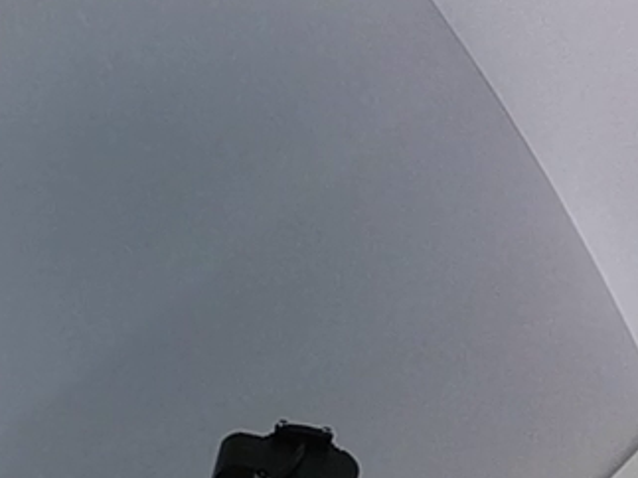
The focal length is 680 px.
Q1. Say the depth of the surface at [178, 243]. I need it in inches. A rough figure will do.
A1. 24 in.

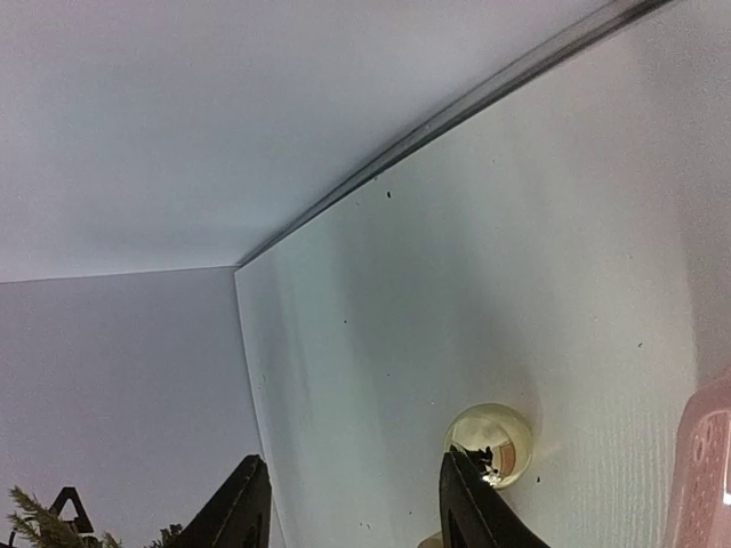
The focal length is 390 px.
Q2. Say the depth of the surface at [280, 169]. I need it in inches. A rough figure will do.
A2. 14 in.

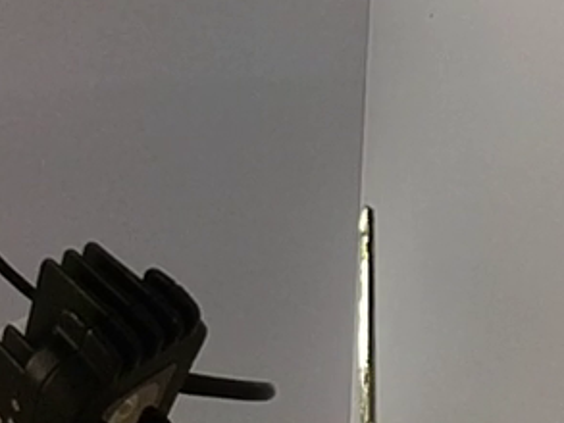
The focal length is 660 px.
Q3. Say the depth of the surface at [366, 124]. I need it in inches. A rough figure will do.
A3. 27 in.

